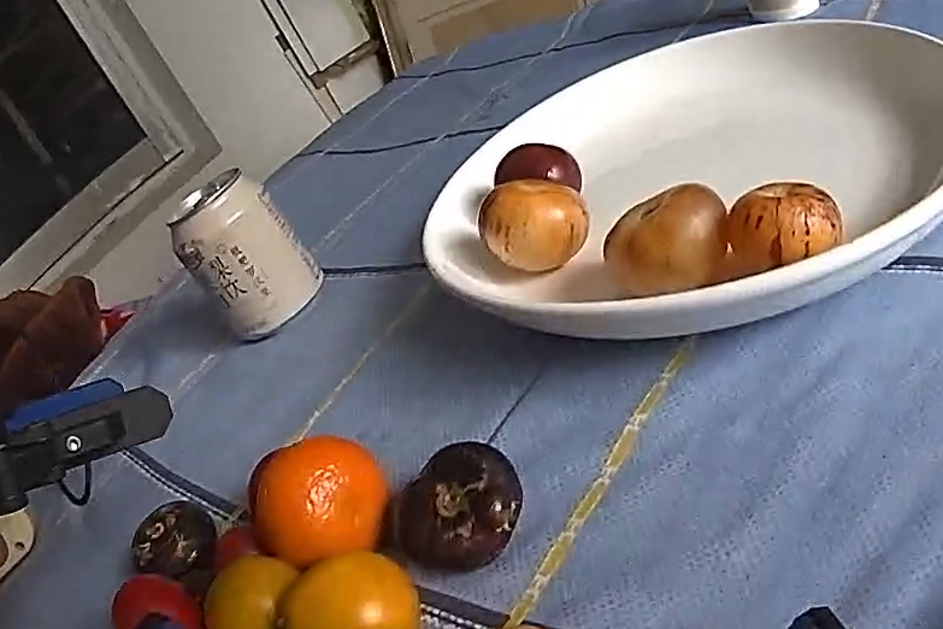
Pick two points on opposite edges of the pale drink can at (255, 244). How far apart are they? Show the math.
True size ≈ 6.1 cm
Edge pixels: (201, 285), (287, 222)
Size in pixels = √((287 − 201)² + (285 − 222)²) = 107 px
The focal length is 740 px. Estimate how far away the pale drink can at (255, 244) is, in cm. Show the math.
Depth = focal length × true size ÷ size in pixels = 740 × 6.1 ÷ 107 = 42.2 cm
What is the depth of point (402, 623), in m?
0.20
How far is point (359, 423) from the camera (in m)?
0.31
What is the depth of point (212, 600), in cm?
21.4
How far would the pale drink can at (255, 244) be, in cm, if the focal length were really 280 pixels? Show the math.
Depth = focal length × true size ÷ size in pixels = 280 × 6.1 ÷ 107 = 16.0 cm
